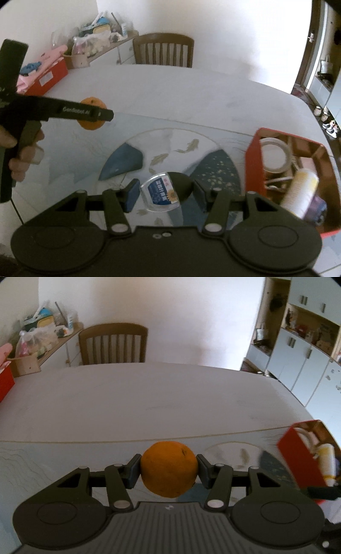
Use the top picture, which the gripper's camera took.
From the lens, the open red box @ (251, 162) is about 23.1 cm away.
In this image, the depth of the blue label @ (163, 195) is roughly 13.3 cm.
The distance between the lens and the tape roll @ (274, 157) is 22.3 cm.
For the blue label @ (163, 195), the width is 1.6 cm.
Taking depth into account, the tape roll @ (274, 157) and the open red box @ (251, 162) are 4.4 cm apart.
